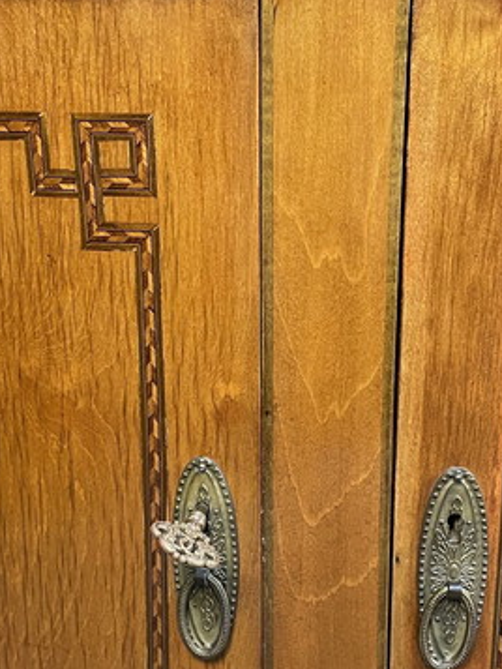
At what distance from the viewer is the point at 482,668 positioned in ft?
2.06

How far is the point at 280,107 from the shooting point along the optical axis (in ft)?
1.87

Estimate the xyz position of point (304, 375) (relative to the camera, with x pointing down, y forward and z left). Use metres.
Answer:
(0.02, 0.60, -0.03)

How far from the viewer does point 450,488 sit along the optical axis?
61 centimetres

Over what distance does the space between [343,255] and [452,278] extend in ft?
0.19

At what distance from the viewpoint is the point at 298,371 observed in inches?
23.4

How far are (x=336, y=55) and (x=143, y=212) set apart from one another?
0.42 feet

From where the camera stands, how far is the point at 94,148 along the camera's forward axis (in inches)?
23.8

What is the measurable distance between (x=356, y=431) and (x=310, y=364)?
0.04 m

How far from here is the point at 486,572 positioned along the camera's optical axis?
2.03 feet

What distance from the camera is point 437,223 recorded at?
58 cm

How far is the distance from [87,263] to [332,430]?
6.4 inches

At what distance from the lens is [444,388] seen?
0.60 metres

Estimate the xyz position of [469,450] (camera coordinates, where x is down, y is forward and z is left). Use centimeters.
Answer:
(6, 61, -12)

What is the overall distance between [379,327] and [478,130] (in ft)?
0.36

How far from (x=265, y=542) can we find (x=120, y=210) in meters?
0.20

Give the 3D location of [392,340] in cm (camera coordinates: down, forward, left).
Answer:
(0, 59, -7)

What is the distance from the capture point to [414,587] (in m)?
0.62
